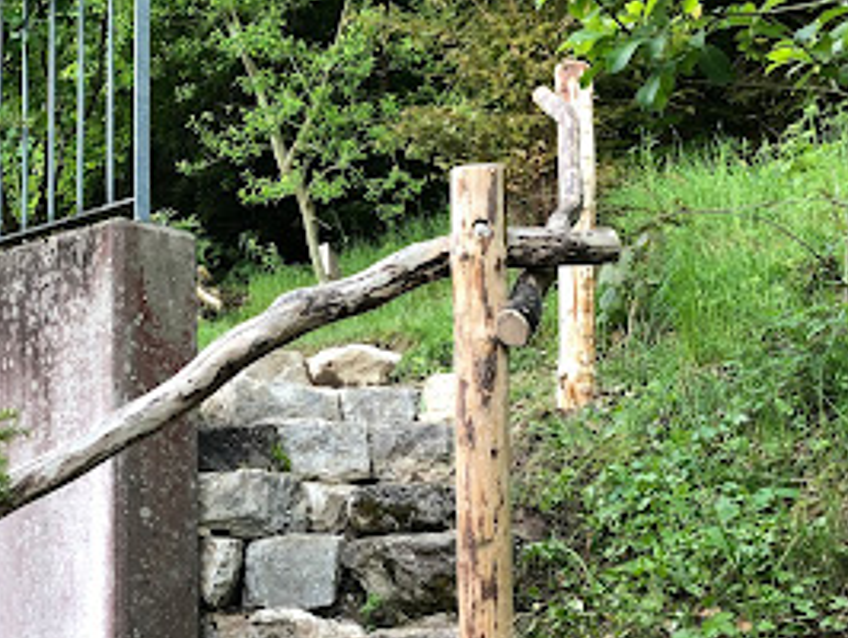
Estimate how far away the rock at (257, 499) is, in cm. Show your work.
Edges: (198, 503), (303, 503)
True size ≈ 33.9 cm
Apparent size = 303 - 198 = 105 px
Focal length ≈ 1330 px
Distance = focal length · true size / apparent size = 1330 · 33.9 / 105 = 429.4 cm
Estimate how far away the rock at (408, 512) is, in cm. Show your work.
Edges: (347, 510), (455, 505)
True size ≈ 36.5 cm
Apparent size = √((455 - 347)² + (510 - 505)²) = 108 px
Distance = focal length · true size / apparent size = 1330 · 36.5 / 108 = 449.5 cm
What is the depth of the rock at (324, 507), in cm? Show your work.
Edges: (328, 483), (328, 532)
True size ≈ 16.8 cm
Apparent size = 532 - 483 = 49 px
Distance = focal length · true size / apparent size = 1330 · 16.8 / 49 = 456.0 cm
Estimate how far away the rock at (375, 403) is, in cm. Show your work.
Edges: (341, 407), (418, 404)
True size ≈ 32.4 cm
Apparent size = √((418 - 341)² + (407 - 404)²) = 77 px
Distance = focal length · true size / apparent size = 1330 · 32.4 / 77 = 559.6 cm
